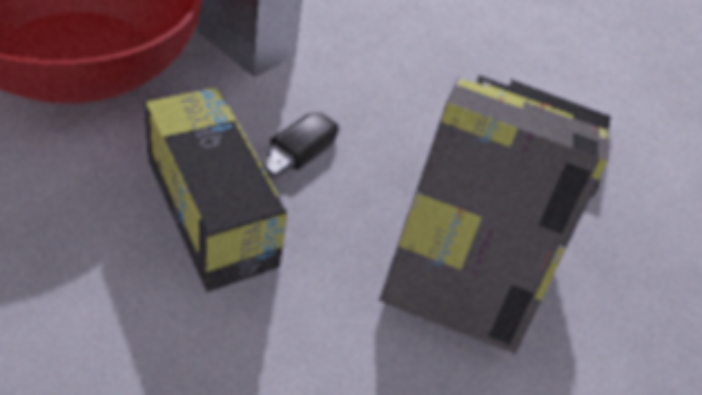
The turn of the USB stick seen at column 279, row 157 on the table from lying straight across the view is 50 degrees.
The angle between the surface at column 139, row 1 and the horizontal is 48 degrees.
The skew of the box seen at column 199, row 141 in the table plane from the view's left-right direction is 63 degrees.
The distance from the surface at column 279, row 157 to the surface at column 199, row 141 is 45 millimetres.
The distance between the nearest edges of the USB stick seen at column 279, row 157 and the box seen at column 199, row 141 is 10 millimetres.
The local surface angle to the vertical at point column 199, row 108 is 90 degrees.
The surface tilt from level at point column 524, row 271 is 74 degrees.
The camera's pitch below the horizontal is 49 degrees.
